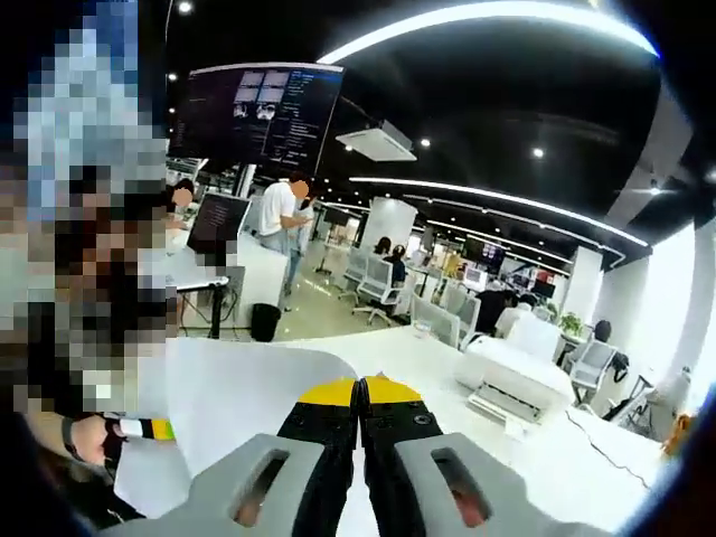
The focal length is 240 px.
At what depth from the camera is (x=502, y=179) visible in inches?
123.84

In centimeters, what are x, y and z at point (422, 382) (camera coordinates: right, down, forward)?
(19.8, 34.3, 66.1)

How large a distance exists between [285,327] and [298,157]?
213.2 centimetres

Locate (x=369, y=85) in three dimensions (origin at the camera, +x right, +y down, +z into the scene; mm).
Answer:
(127, -2163, 2095)

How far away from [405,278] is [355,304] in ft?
3.151

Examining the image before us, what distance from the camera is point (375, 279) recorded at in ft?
10.771

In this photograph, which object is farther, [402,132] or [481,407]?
[402,132]

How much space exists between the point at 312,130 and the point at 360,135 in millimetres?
2708

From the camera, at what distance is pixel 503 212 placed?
449.9cm

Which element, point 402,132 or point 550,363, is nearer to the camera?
point 550,363

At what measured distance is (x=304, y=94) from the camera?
51.8 centimetres

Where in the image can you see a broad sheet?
(241, 392)

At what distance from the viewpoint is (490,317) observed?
6.875 feet

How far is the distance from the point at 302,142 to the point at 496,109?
240.0 cm

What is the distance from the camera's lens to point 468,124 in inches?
88.09

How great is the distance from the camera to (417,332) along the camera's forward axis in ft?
3.431

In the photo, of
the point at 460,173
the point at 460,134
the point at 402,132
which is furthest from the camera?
the point at 460,173

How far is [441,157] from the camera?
10.977ft
